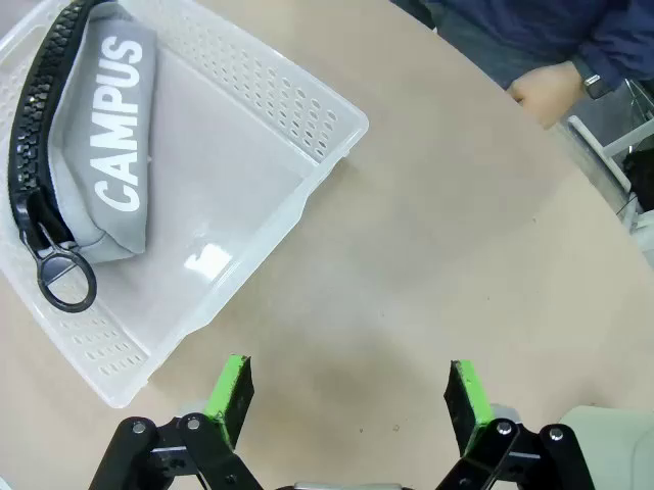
Between the spot at pixel (68, 19) and the spot at pixel (44, 407), the object deeper in the scene is the spot at pixel (44, 407).
Looking at the spot at pixel (102, 389) and the spot at pixel (320, 452), the camera sits closer to the spot at pixel (102, 389).
The distance between the lens and the spot at pixel (371, 55) is 0.299 m.
The z-distance from the camera to the spot at pixel (511, 301) is 0.275 m.
From the lens, the spot at pixel (501, 190) is about 0.291 m away.
